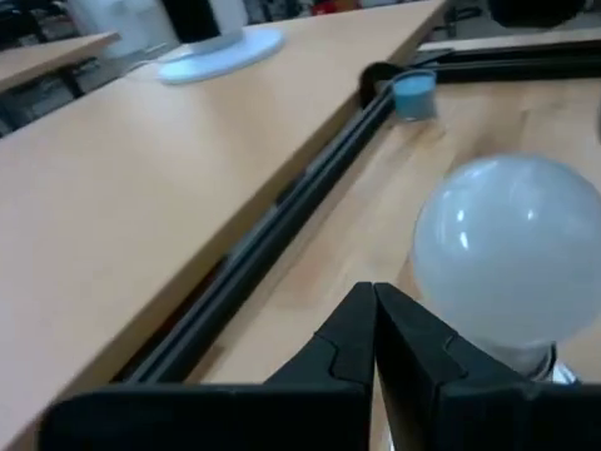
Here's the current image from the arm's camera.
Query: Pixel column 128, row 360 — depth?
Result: 31.7 cm
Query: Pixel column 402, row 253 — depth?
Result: 30.7 cm
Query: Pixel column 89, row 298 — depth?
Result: 36.2 cm
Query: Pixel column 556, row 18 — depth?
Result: 17.6 cm
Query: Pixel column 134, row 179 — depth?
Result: 54.1 cm
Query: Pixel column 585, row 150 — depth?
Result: 34.1 cm
